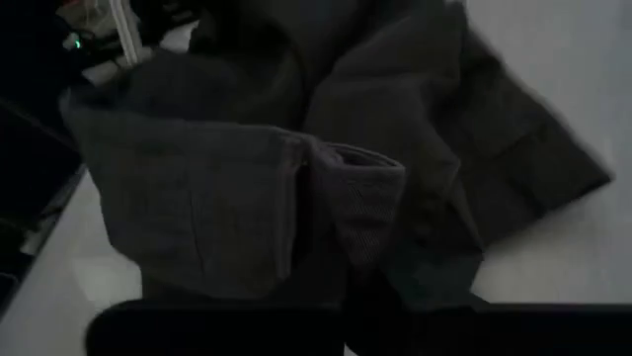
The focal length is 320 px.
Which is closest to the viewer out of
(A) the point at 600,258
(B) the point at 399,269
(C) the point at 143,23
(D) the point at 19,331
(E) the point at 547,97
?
(B) the point at 399,269

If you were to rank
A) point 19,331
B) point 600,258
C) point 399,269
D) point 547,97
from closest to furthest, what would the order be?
point 399,269 < point 600,258 < point 547,97 < point 19,331

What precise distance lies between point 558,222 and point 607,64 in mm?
123

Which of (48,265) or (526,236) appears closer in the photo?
(526,236)

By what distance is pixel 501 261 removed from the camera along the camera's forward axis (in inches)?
6.81

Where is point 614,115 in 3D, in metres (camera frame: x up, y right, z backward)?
(0.039, 0.180, -0.191)

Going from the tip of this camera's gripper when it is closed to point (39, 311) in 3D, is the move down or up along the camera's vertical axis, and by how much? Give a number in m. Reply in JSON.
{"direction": "down", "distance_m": 0.107}

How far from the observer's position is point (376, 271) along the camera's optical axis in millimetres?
75

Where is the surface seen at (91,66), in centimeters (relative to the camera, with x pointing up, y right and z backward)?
(22.5, -45.1, -63.3)

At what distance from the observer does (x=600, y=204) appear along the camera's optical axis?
0.169m

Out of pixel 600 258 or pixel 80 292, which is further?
pixel 80 292

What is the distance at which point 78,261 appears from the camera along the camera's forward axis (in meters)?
0.319

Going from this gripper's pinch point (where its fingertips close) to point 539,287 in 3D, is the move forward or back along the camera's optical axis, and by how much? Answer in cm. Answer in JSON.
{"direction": "forward", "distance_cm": 5.1}

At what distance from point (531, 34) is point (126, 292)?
39.3 cm

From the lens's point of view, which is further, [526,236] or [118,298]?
[118,298]

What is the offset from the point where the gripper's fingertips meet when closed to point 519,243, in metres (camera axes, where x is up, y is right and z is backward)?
(-0.017, 0.101, -0.065)

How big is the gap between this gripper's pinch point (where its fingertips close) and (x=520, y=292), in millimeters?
114

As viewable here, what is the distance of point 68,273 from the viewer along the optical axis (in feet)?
1.031

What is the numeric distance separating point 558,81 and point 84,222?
1.510ft

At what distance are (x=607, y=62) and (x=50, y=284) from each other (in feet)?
1.662

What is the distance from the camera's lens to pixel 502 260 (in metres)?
0.173

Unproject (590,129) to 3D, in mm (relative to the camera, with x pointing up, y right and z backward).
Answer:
(31, 166, -193)

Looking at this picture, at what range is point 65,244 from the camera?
0.343 m

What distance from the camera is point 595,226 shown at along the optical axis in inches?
6.46

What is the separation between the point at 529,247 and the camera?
171 millimetres

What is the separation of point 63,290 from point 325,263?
0.346m

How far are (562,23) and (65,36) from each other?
76.8 cm
